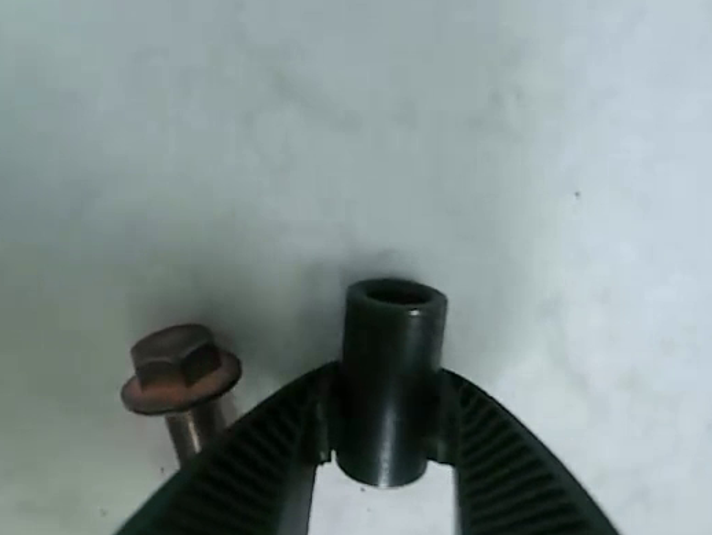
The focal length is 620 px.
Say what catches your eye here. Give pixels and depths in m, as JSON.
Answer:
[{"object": "copper bolt", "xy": [182, 376], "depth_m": 0.117}, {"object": "black sleeve", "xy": [389, 376], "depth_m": 0.113}]

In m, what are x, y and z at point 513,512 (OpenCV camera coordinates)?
(0.022, 0.035, 0.087)

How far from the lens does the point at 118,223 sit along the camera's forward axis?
0.121 meters

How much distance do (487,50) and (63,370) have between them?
0.103 metres

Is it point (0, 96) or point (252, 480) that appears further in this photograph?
point (0, 96)

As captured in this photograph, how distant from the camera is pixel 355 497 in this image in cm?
14.0

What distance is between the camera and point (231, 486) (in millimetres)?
92

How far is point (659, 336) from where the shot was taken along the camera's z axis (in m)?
0.127

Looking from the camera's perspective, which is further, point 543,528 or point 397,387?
point 397,387

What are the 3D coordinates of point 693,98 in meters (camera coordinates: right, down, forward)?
(0.063, -0.031, 0.114)

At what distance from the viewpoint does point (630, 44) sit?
0.112m

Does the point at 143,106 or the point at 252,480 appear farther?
the point at 143,106

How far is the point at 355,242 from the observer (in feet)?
0.399

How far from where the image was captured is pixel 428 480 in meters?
0.140

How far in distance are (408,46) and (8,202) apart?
7.9cm

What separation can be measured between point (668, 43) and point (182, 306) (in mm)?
104

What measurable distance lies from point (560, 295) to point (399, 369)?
38 mm

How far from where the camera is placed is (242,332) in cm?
12.8
